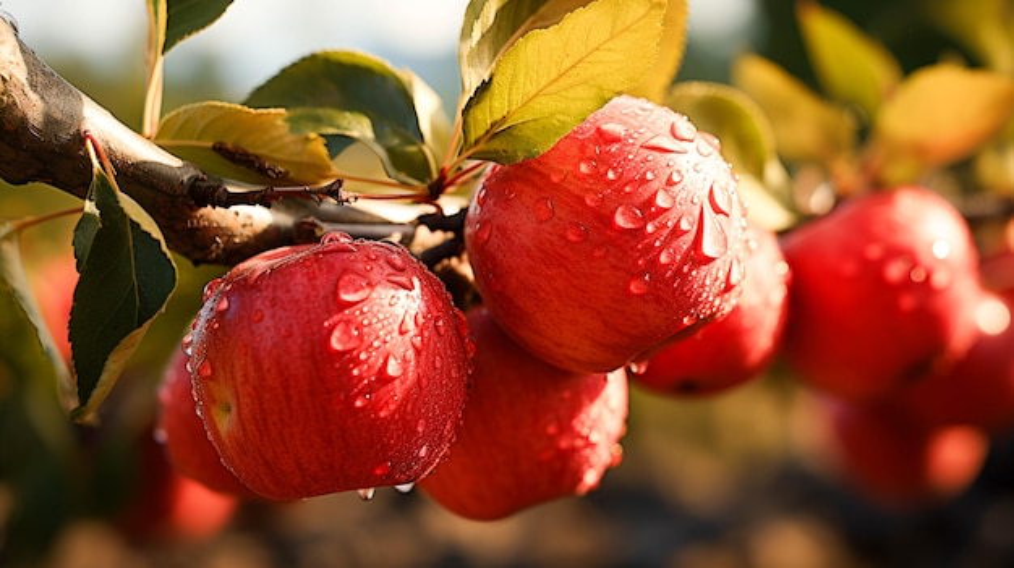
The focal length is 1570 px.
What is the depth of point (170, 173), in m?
0.447
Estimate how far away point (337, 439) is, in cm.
42.1
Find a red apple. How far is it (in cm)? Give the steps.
Pixel: (329, 369)
Edges: (193, 382), (468, 350)
Size in the image = sqrt((468 - 193)^2 + (382 - 350)^2) = 277 px
Physical size ≈ 7.5 cm
Depth = focal length * physical size / size in the image = 1570 * 7.5 / 277 = 42.5 cm
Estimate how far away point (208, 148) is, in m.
0.480
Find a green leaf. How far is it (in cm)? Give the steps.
Pixel: (112, 290)
Edges: (86, 419), (125, 196)
Size in the image = sqrt((125 - 86)^2 + (419 - 196)^2) = 226 px
Physical size ≈ 6.2 cm
Depth = focal length * physical size / size in the image = 1570 * 6.2 / 226 = 43.1 cm
